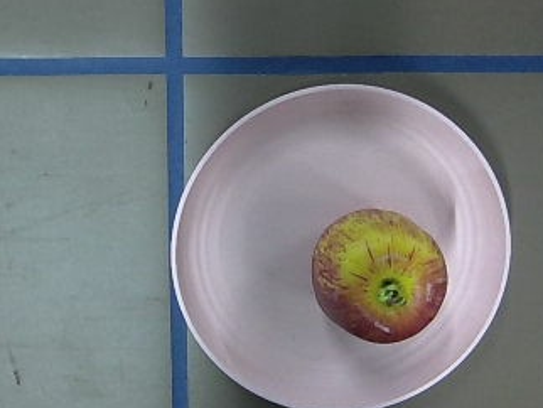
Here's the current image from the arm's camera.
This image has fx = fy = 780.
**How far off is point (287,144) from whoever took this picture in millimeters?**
Roughly 463 mm.

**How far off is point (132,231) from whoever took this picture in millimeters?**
Roughly 476 mm.

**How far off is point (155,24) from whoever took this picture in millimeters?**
Roughly 450 mm.

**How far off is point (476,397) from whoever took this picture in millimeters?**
Roughly 515 mm.

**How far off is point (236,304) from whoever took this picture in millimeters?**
Roughly 483 mm.

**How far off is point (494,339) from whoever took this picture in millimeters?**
Roughly 507 mm.

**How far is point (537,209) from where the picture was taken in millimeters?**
Estimated at 489 mm.

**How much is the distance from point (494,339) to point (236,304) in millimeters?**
That's roughly 167 mm.

